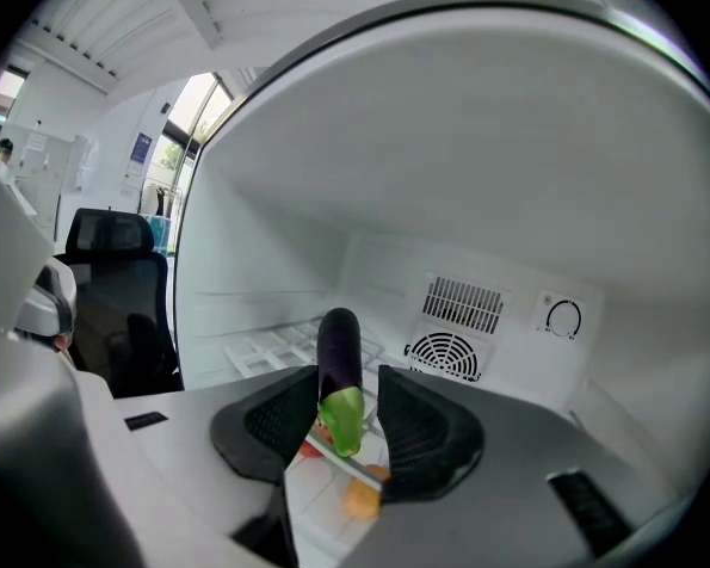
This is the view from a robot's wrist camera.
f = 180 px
**What's the spatial distance between the slotted vent grille at (x=448, y=353) and the surface at (x=365, y=331)?**
11.2 cm

**Tell me the distance between the camera and the slotted vent grille at (x=448, y=353).**
19.3 cm

**What is the range offset of the surface at (x=365, y=331) behind the surface at (x=282, y=253)?**
7.5 cm

**From the camera, how far is the surface at (x=214, y=201)?**
10.7 cm

